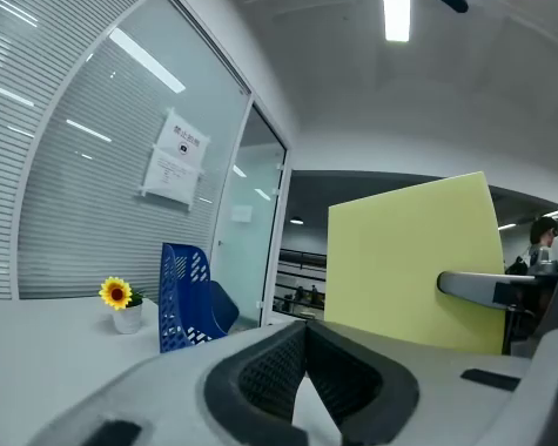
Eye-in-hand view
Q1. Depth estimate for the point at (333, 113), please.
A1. 2.370 m

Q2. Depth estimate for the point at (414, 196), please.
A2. 0.208 m

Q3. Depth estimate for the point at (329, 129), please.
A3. 2.357 m

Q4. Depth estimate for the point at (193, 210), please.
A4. 1.109 m

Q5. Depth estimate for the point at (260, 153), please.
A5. 1.858 m

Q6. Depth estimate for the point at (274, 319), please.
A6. 2.302 m

